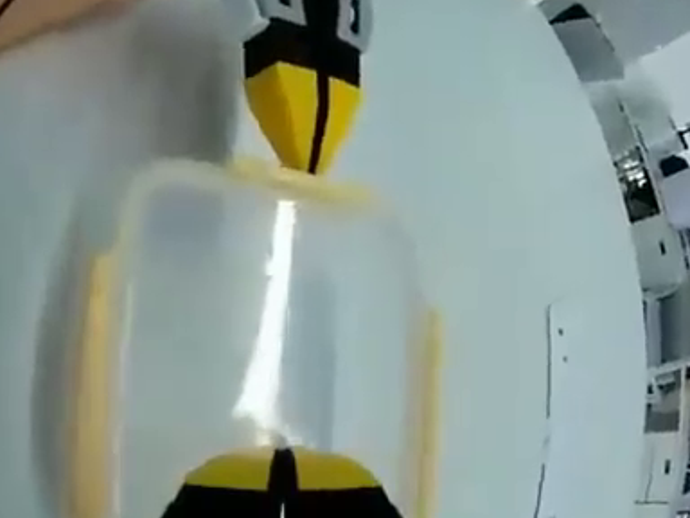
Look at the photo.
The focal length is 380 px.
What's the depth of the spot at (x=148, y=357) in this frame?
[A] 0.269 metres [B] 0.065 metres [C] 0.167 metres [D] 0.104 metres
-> C
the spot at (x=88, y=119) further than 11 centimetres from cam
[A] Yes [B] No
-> A
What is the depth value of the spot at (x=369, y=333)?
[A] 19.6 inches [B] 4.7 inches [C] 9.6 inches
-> C
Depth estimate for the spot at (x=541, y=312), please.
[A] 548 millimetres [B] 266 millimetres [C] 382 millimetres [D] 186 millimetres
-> C
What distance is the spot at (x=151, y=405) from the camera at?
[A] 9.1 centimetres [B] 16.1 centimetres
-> B
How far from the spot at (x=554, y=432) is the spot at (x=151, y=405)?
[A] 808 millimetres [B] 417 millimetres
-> B
